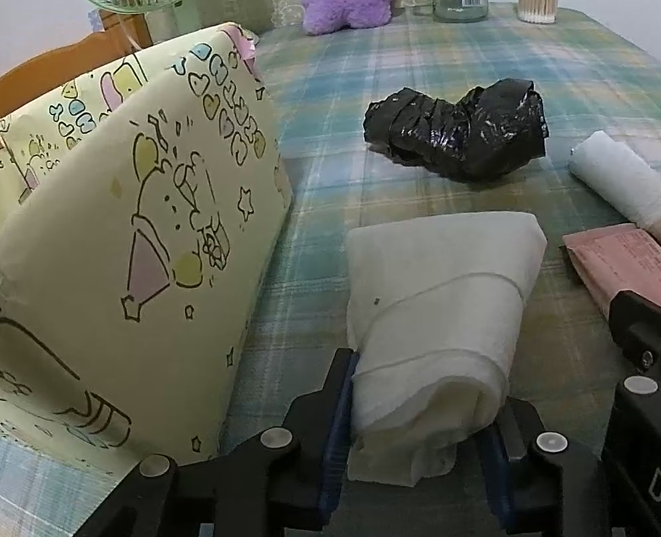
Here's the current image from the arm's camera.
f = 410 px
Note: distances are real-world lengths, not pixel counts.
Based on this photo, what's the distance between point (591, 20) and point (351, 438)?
24.1 inches
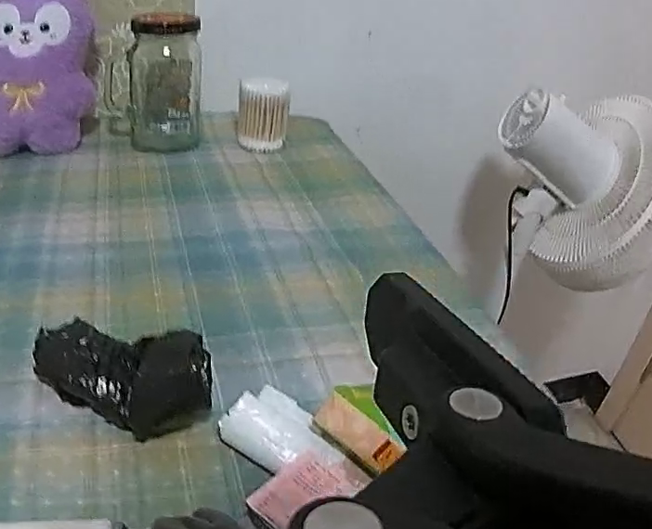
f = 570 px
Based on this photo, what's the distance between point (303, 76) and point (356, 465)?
22.0 inches
